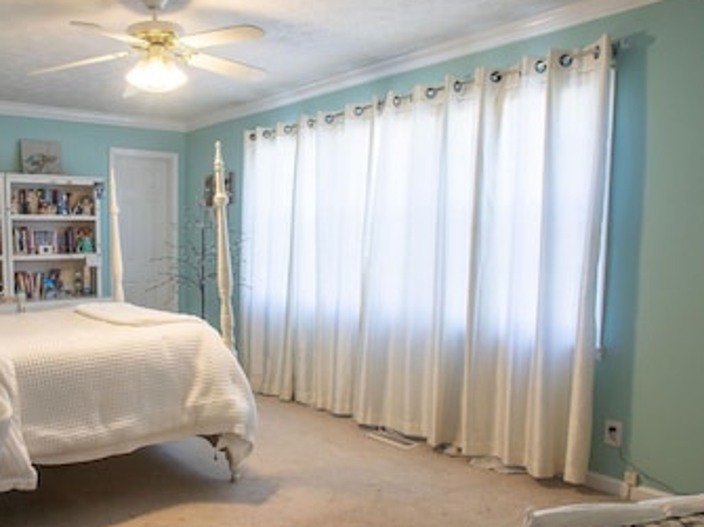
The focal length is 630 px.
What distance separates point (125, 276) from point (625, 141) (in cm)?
412

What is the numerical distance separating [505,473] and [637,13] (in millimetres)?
2309

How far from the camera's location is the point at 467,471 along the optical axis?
3504mm

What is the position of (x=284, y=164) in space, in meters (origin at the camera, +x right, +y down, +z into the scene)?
(-0.54, -0.75, 4.86)

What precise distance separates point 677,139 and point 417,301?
1536 mm

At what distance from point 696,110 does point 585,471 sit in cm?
174

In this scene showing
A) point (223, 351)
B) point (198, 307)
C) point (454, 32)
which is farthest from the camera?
point (198, 307)

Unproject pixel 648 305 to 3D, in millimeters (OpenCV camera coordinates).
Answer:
(1326, 206, 3227)

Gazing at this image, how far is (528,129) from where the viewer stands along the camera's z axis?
3.53 meters

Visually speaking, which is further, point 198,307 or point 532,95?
point 198,307

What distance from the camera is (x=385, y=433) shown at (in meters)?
4.07

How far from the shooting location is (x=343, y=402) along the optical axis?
14.4 ft

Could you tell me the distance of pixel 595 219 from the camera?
3300 mm

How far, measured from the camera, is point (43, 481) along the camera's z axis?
117 inches

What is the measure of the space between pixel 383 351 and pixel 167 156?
10.0 feet

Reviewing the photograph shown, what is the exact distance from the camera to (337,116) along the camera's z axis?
4463 millimetres

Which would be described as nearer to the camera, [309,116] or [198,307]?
[309,116]

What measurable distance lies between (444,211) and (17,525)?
2.80 metres

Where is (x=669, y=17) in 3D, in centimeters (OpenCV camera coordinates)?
(135, -107, 317)

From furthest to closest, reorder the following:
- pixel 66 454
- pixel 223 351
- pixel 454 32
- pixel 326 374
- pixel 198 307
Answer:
1. pixel 198 307
2. pixel 326 374
3. pixel 454 32
4. pixel 223 351
5. pixel 66 454

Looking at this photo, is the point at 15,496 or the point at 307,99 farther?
the point at 307,99

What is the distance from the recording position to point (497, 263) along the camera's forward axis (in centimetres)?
366

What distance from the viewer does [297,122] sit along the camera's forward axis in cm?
476
